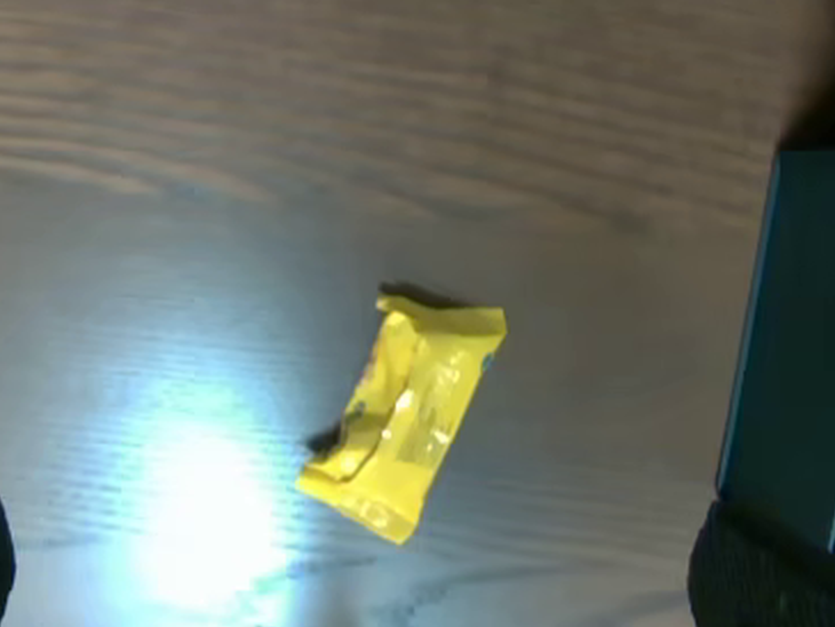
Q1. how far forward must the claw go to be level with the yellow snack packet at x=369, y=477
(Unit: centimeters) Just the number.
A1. 20.3

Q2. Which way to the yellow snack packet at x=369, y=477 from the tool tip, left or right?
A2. right

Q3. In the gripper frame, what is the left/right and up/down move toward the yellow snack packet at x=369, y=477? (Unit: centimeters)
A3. right by 1.1; down by 17.0

